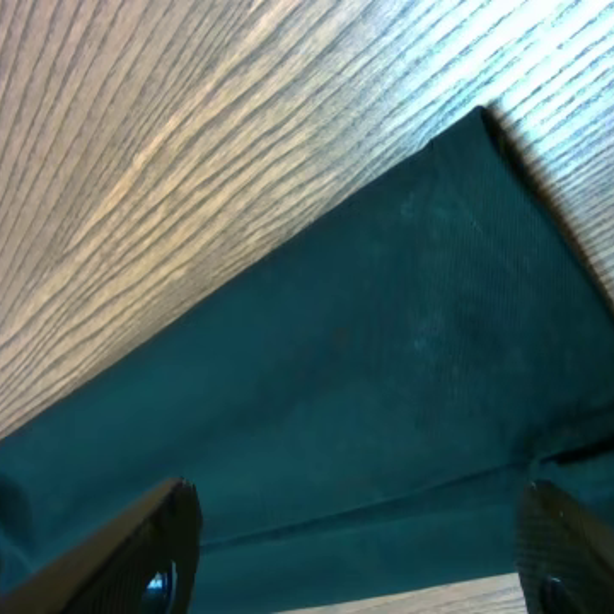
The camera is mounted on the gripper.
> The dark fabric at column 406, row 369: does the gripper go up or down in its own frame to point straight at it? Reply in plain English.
In the tool frame, pointing straight at the dark fabric at column 406, row 369 requires the gripper to move down.
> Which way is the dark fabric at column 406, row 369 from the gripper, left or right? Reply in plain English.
From the hand's current position, the dark fabric at column 406, row 369 is to the right.
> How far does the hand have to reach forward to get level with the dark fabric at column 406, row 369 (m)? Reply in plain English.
Projected onto the approach axis, the distance from the fingertips to the dark fabric at column 406, row 369 comes to 0.119 metres.
